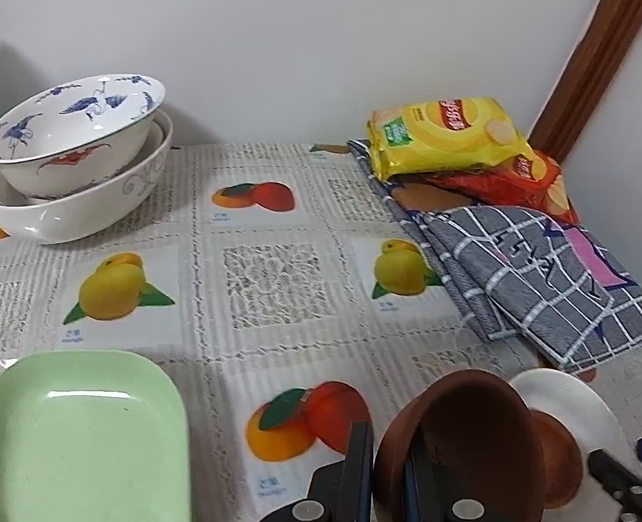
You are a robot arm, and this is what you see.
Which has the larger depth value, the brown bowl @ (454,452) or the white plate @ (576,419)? white plate
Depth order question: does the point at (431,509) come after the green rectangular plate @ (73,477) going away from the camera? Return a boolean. False
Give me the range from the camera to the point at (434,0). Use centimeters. 41.2
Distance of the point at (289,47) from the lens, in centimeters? 41.8
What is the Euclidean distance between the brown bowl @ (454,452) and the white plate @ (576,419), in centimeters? 16.8
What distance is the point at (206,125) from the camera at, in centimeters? 45.3
